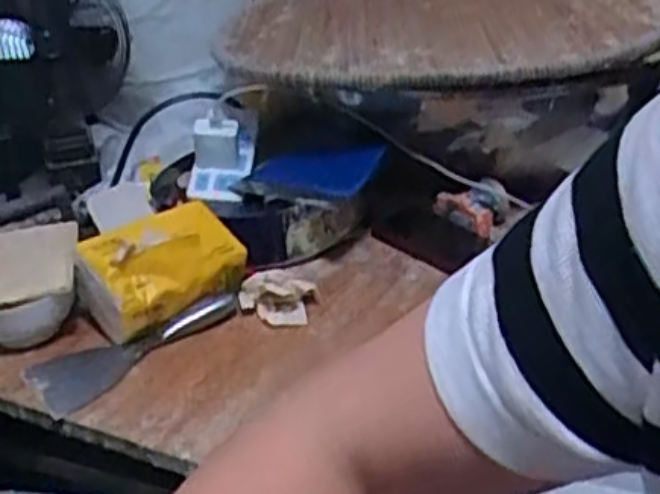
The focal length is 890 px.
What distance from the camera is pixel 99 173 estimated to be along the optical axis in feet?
4.232

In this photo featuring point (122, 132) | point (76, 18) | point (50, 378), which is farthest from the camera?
point (122, 132)

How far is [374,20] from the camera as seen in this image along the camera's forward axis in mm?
1156

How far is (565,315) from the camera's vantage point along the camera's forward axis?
299 mm

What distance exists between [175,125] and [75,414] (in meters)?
0.537

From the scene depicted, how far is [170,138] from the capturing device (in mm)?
1245

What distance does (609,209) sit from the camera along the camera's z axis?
0.291 meters

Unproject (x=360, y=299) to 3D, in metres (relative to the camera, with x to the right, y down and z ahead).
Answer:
(0.033, 0.056, 0.959)

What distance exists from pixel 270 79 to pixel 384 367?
2.276 feet

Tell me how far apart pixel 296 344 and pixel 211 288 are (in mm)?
110

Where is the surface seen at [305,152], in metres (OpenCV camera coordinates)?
(-0.031, -0.123, 1.148)

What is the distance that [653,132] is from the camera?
282 mm

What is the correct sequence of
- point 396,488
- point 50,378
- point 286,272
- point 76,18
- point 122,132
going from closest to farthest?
1. point 396,488
2. point 50,378
3. point 286,272
4. point 76,18
5. point 122,132

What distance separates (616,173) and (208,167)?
83.9cm

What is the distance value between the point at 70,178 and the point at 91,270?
1.572 feet

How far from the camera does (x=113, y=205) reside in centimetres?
102.6

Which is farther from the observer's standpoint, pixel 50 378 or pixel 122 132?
pixel 122 132

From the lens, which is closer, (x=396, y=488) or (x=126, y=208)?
(x=396, y=488)

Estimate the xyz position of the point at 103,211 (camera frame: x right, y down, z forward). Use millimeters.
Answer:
(-262, -41, 1030)

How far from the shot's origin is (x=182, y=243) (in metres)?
0.919

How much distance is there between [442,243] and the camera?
103.6cm

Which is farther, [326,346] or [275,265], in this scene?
[275,265]

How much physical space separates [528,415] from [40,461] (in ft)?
3.100
